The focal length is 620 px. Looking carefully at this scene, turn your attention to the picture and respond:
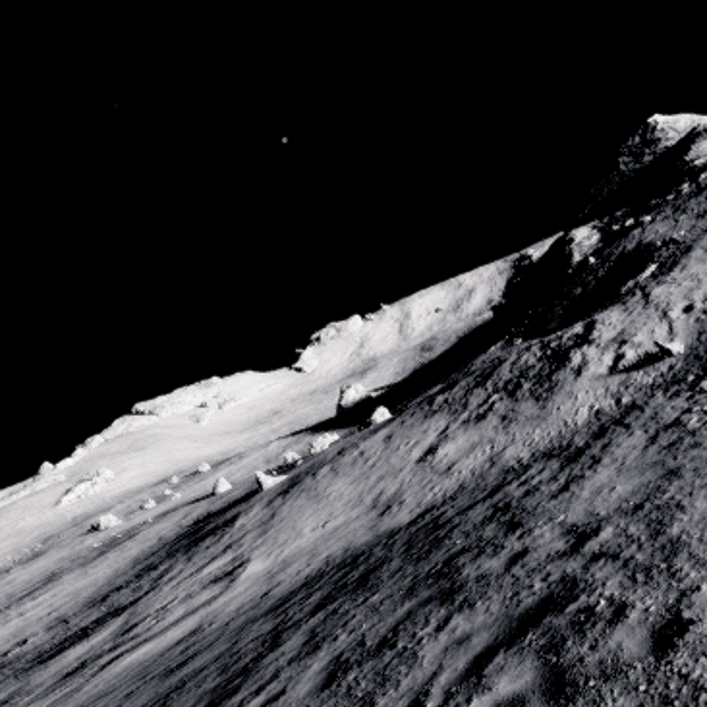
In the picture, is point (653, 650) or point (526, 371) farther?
point (526, 371)

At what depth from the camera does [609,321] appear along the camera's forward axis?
27.7m

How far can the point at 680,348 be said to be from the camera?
20.1 m

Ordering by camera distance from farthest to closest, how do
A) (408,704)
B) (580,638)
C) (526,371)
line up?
(526,371)
(408,704)
(580,638)

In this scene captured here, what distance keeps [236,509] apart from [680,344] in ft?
81.2

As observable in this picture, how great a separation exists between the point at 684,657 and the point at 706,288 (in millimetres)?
21716

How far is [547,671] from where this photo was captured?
6.32 meters

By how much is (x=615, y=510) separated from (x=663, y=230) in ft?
123

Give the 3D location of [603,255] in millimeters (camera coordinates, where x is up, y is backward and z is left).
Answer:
(7876, -47757, -19725)

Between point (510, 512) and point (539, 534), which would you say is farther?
point (510, 512)

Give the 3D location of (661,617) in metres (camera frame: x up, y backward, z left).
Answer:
(-2.47, -6.24, -2.96)

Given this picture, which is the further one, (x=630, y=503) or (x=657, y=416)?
(x=657, y=416)

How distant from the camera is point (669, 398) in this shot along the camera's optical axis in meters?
16.4

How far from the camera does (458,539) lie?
12735 mm

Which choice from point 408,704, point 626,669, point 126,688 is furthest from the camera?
point 126,688

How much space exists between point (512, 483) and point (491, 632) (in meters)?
8.05

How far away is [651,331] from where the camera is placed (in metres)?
22.9

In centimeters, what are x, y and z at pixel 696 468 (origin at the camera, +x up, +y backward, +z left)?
(-176, -1004, -545)

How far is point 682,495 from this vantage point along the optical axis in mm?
9133

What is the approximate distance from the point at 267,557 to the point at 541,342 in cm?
1752

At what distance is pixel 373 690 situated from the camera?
7.96m

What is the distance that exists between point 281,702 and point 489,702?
155 inches

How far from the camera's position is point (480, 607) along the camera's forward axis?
8.73m
